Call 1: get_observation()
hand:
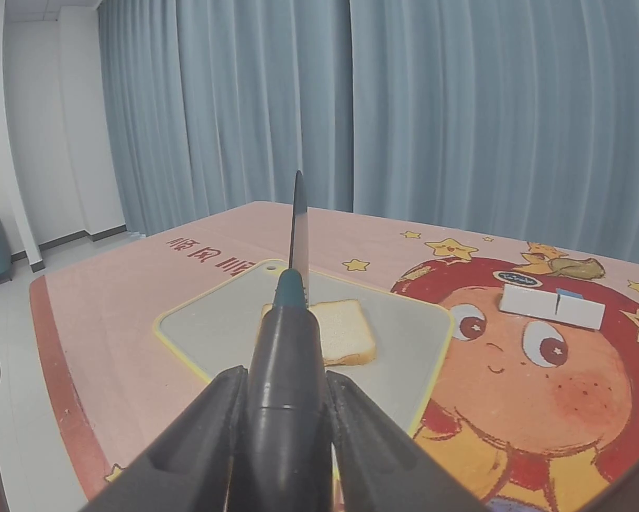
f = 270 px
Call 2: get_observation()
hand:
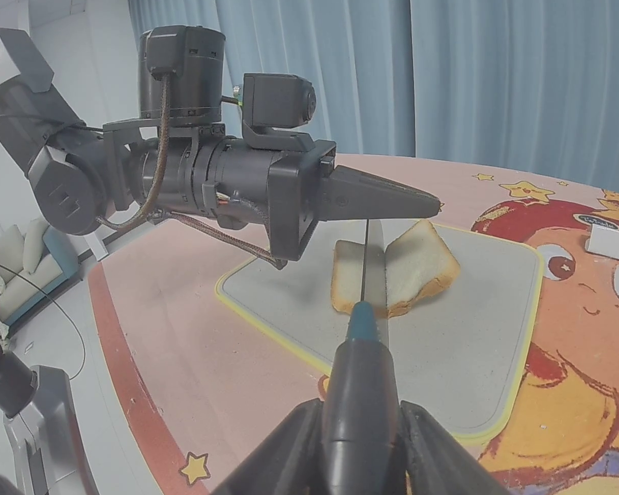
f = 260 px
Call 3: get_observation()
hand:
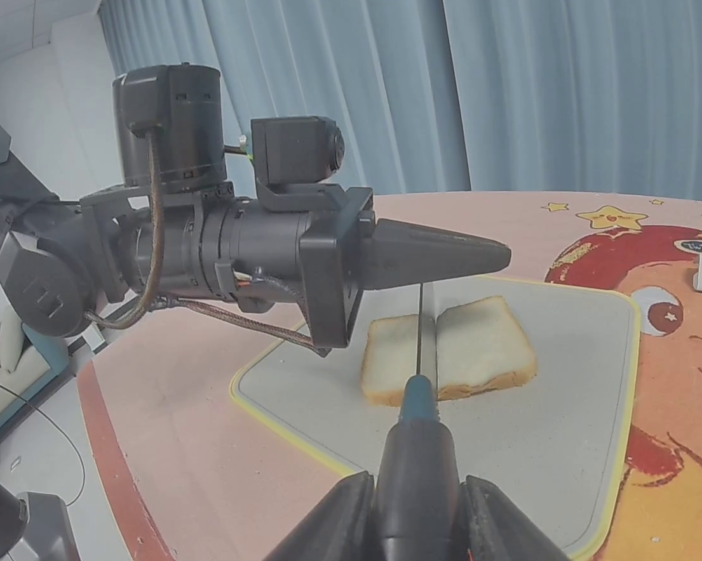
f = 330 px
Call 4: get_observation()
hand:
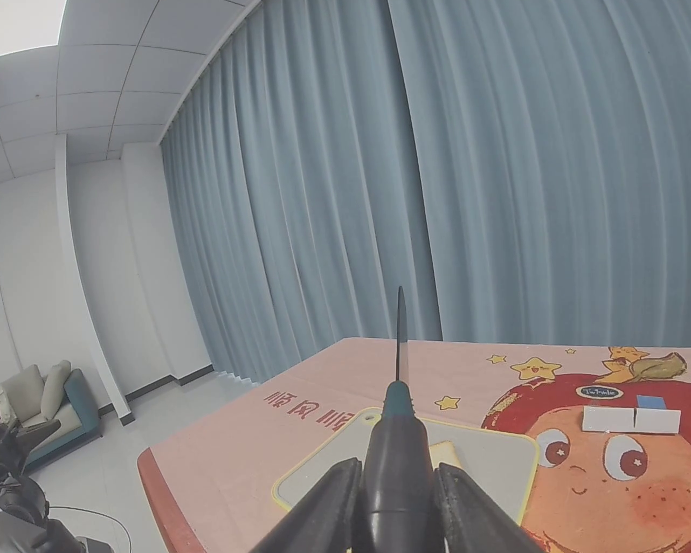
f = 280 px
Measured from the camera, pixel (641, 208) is 55.2 cm away.
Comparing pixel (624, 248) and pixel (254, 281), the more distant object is pixel (254, 281).
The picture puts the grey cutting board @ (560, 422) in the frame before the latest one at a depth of 12.9 cm.
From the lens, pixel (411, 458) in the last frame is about 6.8 cm away.
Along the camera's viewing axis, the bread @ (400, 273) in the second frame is 18.3 cm out.
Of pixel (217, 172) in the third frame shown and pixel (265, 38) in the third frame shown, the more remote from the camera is pixel (265, 38) in the third frame shown.
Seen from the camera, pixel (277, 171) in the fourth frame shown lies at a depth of 160.0 cm.
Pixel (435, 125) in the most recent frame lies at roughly 97.1 cm from the camera.
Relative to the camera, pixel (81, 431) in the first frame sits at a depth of 13.3 cm.
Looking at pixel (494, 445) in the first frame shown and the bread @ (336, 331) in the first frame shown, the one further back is the bread @ (336, 331) in the first frame shown.
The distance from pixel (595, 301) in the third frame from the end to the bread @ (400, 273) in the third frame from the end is 16.1 cm.
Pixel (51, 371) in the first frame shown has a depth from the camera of 17.2 cm.
